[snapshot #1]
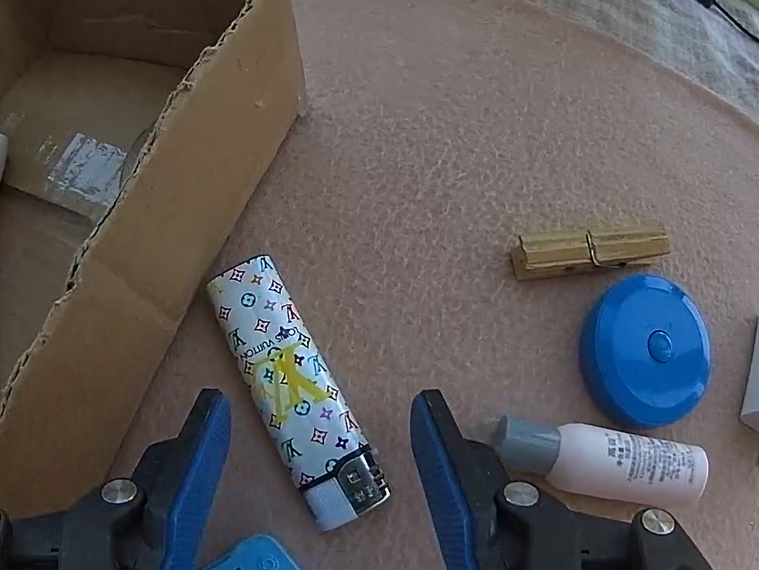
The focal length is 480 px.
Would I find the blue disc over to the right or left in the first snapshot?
right
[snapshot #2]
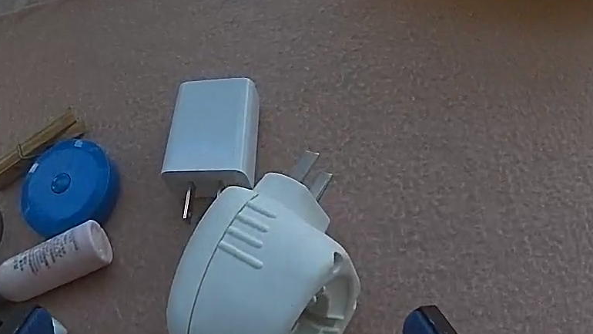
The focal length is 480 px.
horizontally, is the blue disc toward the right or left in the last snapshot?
left
